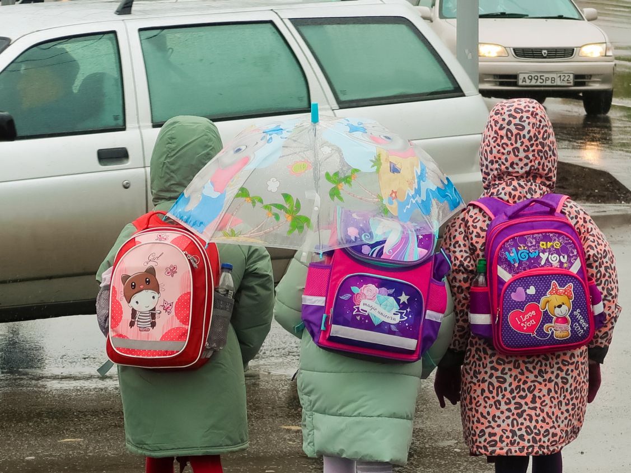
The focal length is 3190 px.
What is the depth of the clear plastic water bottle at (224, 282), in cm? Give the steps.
Edge pixels: (230, 263), (224, 295)
Physical size ≈ 10.3 cm
Size in pixels = √((230 − 224)² + (295 − 263)²) = 33 px
Depth = focal length × physical size ÷ size in pixels = 3190 × 10.3 ÷ 33 = 995.7 cm
